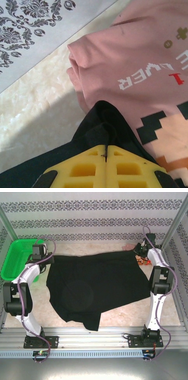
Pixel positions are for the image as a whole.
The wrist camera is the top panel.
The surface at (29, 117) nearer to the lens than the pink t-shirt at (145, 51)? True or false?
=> False
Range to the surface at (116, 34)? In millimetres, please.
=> Approx. 159 millimetres
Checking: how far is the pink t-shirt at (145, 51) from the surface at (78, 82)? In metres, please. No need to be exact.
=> Approx. 0.09 metres
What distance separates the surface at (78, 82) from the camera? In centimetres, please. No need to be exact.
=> Approx. 20 centimetres
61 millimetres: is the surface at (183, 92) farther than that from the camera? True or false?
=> True
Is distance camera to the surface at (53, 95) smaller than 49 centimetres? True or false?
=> True
